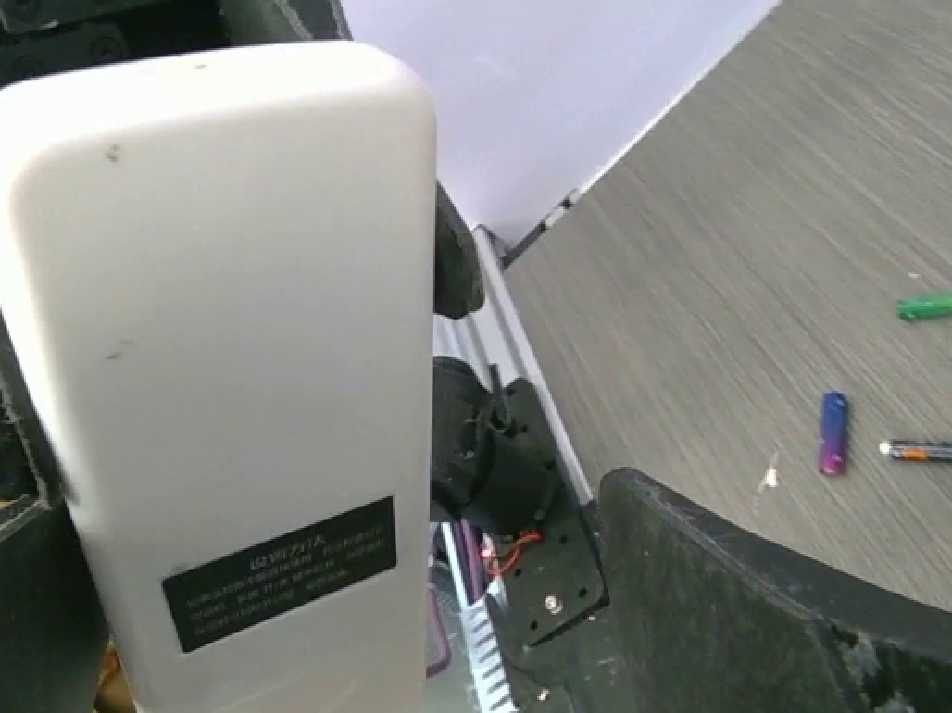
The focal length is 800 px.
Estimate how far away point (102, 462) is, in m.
0.096
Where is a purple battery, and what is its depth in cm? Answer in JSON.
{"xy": [832, 408], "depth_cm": 40.9}
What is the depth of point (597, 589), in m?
0.475
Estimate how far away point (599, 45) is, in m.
0.669
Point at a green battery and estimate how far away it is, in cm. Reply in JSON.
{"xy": [930, 306], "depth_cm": 39.2}
